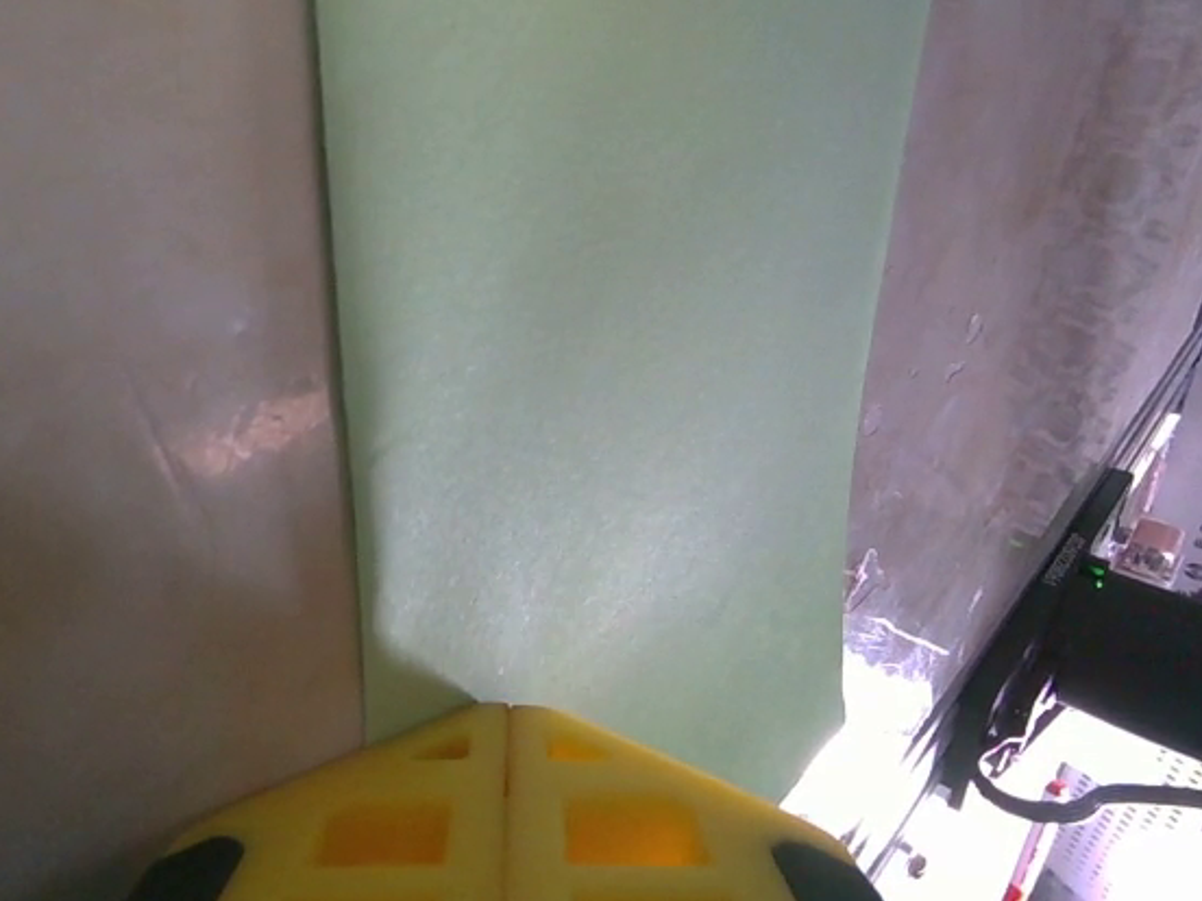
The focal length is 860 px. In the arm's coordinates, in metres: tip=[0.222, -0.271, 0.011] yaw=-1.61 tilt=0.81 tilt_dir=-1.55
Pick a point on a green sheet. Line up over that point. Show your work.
Green sheet: pixel (615, 125)
Going straight down, the gripper lands at: (493, 742)
Gap right in the image ≈ 0.014 m
Gap up in the image ≈ 0.065 m
Image right, in the arm's axes = (cos(yaw), sin(yaw)) = (cos(-1.61), sin(-1.61)) = (-0.039, -0.999)
Image up, in the arm's axes = (-sin(yaw), cos(yaw)) = (0.999, -0.039)
Move = gap right × image right + gap up × image up = 0.014 × (-0.039, -0.999) + 0.065 × (0.999, -0.039) = (0.064, -0.017) m
Target = tip + move = (0.222, -0.271) + (0.064, -0.017) = (0.286, -0.288) m
Length of the move = √(0.064² + (-0.017)²) = 0.066 m
Lined up before the move (within 0.02 m)? 0.066 ≥ 0.02, so no
